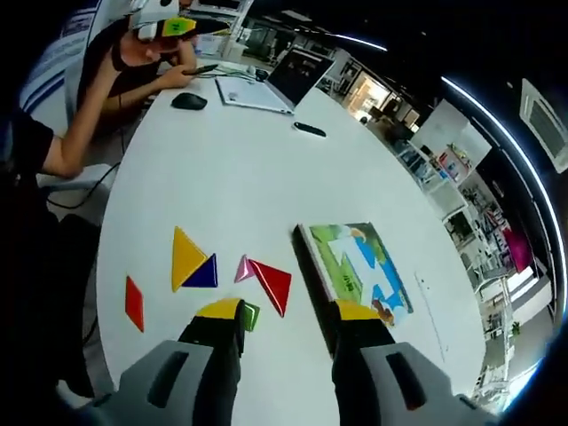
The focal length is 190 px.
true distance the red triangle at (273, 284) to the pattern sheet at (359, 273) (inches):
5.2
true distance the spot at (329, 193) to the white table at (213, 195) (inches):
9.5
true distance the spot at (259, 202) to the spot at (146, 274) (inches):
7.7
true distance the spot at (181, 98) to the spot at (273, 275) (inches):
19.1
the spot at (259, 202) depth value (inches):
11.6
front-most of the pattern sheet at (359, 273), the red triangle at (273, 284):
red triangle
